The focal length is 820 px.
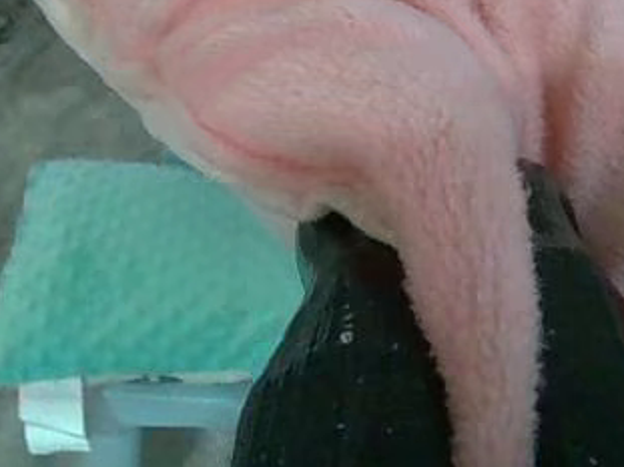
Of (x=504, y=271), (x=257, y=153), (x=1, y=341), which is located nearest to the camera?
(x=504, y=271)

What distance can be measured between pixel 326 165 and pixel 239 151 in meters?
0.01

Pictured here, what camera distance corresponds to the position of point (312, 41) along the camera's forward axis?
0.08 m

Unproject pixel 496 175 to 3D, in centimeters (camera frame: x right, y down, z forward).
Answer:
(1.5, -0.5, 6.5)

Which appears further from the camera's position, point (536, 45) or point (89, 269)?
point (89, 269)

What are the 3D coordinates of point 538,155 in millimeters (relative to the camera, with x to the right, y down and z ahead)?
(28, -10, 98)

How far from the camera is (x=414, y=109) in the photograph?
0.07 m

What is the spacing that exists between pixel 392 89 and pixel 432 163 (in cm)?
1.0

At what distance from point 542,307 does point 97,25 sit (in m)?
0.10

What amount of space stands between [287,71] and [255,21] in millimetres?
14

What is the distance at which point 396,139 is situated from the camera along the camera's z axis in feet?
0.22

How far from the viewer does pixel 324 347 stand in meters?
0.07

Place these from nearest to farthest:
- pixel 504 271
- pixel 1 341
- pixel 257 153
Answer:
pixel 504 271 → pixel 257 153 → pixel 1 341

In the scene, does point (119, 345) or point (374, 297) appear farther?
point (119, 345)

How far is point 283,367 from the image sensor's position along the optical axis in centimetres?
6.7

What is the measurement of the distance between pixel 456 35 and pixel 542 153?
1.9cm

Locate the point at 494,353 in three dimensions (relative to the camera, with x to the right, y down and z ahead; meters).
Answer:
(0.013, 0.009, 0.059)

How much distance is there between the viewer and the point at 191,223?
0.75 metres

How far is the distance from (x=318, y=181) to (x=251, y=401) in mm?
22

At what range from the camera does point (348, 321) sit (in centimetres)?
6.5

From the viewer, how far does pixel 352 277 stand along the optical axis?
69 millimetres

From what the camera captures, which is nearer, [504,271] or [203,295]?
[504,271]

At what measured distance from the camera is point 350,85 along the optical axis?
0.07 metres
